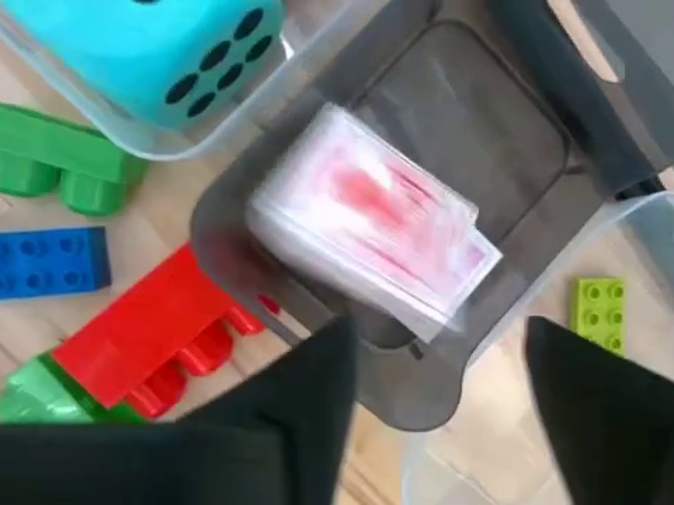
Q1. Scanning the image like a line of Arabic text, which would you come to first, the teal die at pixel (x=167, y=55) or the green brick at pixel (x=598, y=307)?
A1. the green brick

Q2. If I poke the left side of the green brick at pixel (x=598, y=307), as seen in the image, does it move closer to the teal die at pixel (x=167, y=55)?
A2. no

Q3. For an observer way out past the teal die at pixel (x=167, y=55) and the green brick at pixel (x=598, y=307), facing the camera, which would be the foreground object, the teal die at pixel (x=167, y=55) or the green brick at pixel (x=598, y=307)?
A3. the green brick

